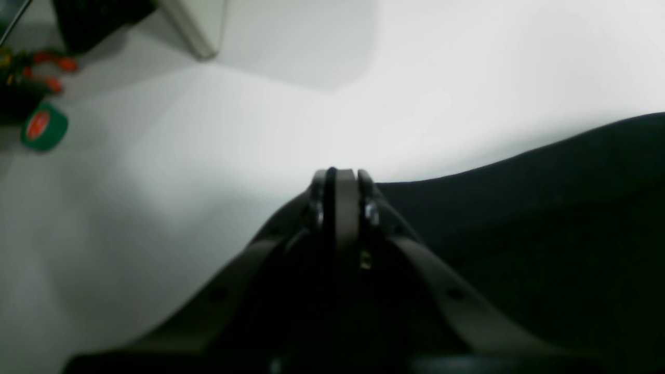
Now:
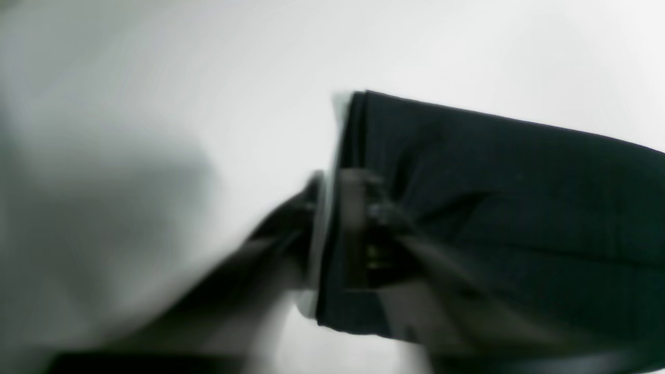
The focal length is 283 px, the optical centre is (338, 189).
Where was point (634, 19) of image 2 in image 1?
[557, 53]
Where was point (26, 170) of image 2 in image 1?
[33, 319]
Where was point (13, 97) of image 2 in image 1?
[27, 260]
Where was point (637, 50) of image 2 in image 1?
[567, 86]
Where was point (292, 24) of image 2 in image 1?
[218, 153]
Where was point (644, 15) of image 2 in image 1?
[569, 45]
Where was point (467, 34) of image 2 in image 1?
[371, 121]
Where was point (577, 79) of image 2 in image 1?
[497, 138]
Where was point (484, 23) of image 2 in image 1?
[388, 106]
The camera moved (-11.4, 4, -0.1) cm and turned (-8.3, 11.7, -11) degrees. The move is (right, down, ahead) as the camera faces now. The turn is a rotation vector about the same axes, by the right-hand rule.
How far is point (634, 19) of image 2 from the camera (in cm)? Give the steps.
Same point in image 1: (557, 53)
Lens distortion: too large to triangulate
Estimated depth ≈ 24.5 cm
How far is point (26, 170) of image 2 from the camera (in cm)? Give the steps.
Same point in image 1: (33, 319)
Lens distortion: too large to triangulate
Estimated depth ≈ 19.9 cm
